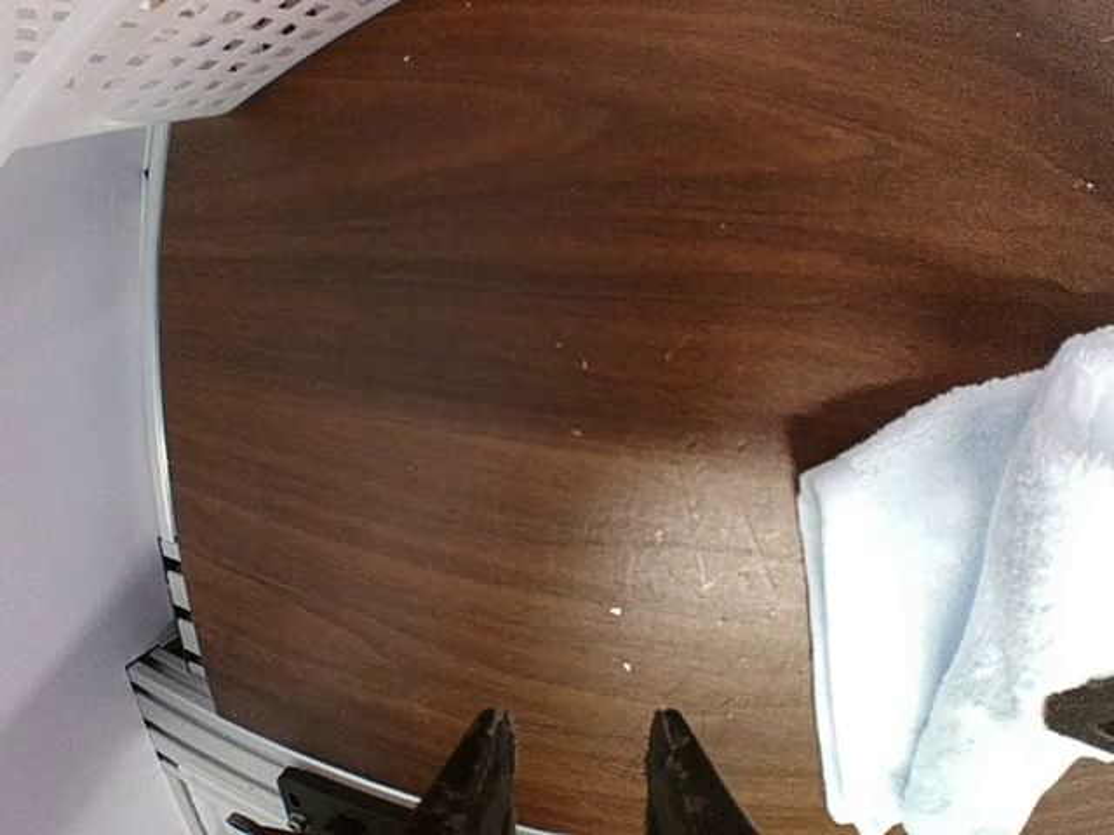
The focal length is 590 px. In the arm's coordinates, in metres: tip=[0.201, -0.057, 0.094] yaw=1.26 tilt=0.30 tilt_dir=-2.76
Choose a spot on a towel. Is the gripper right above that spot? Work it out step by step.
Towel: at (958, 534)
Going straight down, the gripper lands at: (633, 554)
Gap right in the picture ≈ 0.089 m
Gap up in the picture ≈ 0.020 m
Picture right, in the arm's axes = (cos(yaw), sin(yaw)) = (cos(1.26), sin(1.26)) = (0.306, 0.952)
Picture up, in the arm's axes = (-sin(yaw), cos(yaw)) = (-0.952, 0.306)
Move = gap right · picture right + gap up · picture up = 0.089 · (0.306, 0.952) + 0.020 · (-0.952, 0.306) = (0.008, 0.091) m
New position = tip + move = (0.201, -0.057) + (0.008, 0.091) = (0.209, 0.034) m
Distance to move = √(0.008² + 0.091²) = 0.091 m
Lined up (within 0.02 m)? 0.091 ≥ 0.02, so no
